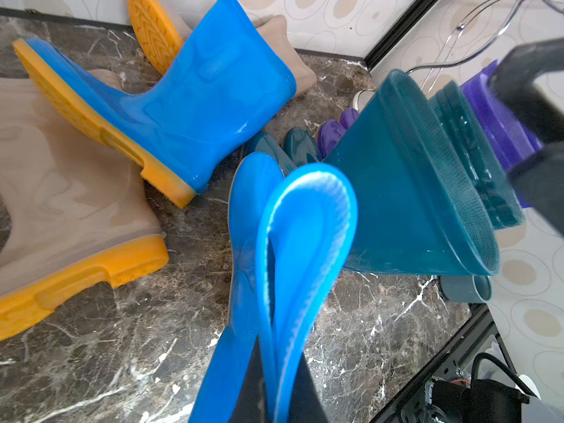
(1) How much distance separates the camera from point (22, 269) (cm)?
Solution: 20.3 cm
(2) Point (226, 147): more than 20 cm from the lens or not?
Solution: yes
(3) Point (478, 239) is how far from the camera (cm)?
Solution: 19.7 cm
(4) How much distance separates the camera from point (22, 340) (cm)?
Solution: 23.9 cm
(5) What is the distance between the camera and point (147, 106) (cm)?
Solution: 29.8 cm
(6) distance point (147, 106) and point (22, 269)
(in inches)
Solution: 8.2 in
